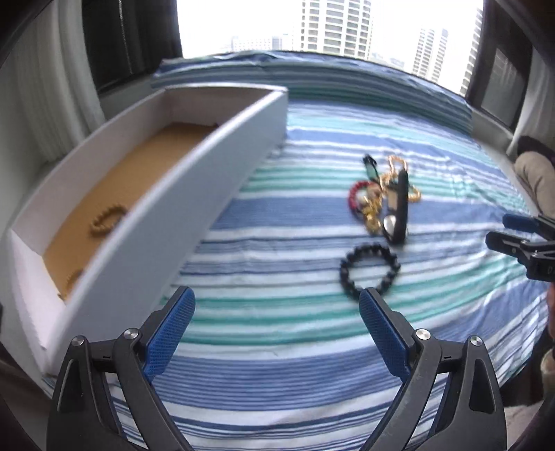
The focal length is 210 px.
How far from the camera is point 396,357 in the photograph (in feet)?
0.20

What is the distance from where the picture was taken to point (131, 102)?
0.49 metres

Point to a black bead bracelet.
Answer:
[369,274]

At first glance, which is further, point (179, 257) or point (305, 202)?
point (305, 202)

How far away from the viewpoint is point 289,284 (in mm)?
213

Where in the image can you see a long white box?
(194, 184)

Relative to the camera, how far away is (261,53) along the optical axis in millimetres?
454

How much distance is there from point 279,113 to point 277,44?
1.561 ft

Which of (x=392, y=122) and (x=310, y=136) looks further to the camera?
(x=392, y=122)

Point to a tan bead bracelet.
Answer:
(108, 220)

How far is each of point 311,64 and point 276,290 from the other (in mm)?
593

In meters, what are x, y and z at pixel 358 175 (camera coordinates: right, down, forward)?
(0.134, -0.087, 0.322)

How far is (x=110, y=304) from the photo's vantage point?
0.403 feet

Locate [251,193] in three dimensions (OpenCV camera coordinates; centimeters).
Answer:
(-3.5, -4.8, 29.0)

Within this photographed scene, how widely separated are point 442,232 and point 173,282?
0.38 metres

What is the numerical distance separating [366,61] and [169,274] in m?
0.80

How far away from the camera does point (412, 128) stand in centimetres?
47.0

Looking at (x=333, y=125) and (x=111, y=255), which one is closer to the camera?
(x=111, y=255)

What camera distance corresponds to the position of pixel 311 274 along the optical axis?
0.721 ft

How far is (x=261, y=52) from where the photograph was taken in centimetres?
45.4
